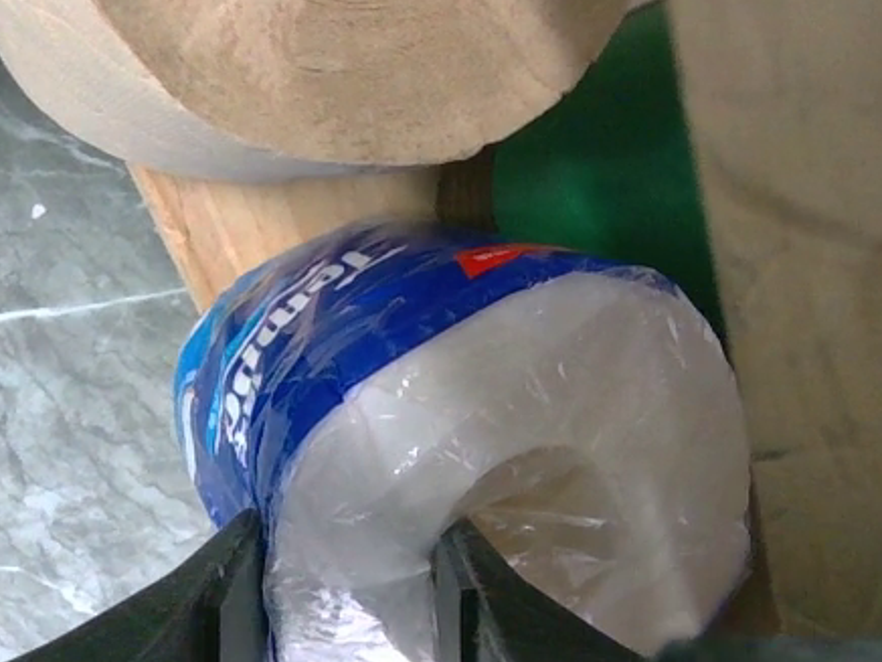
After a 90-degree counterclockwise rotation of the image, is the blue-wrapped paper towel roll at <397, 381> positioned above or below the white roll at <231, 63>?

above

Drawing a vertical line through the white roll at <231, 63>, how many of the blue-wrapped paper towel roll at <397, 381> and the white roll at <231, 63> lie strictly to its left in the picture: one or none?

none

Ranking the objects by how close they appear to the image's bottom edge, closest first, does the blue-wrapped paper towel roll at <397, 381> rank above the white roll at <231, 63>?

yes

